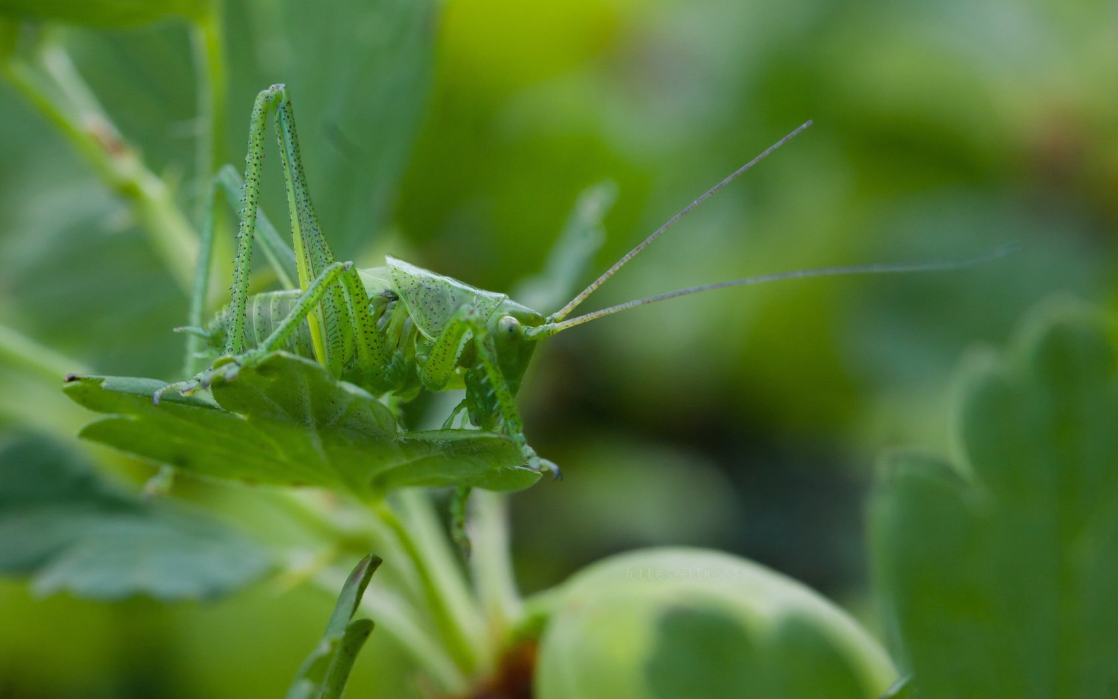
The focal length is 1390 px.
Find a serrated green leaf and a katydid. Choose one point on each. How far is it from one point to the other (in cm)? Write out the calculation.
Serrated green leaf: pixel (293, 433), depth ≈ 4.8 cm
Katydid: pixel (409, 307), depth ≈ 6.2 cm
Gap in the image plane ≈ 0.5 cm
Depth gap = 6.2 − 4.8 = 1.4 cm
Total distance = √(gap in the image plane² + depth gap²) = √(0.5² + 1.4²) = 1.5 cm
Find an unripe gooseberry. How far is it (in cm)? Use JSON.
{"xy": [701, 632], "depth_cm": 4.9}
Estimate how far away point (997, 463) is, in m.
0.05
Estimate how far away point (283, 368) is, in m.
0.04
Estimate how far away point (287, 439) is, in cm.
4.8
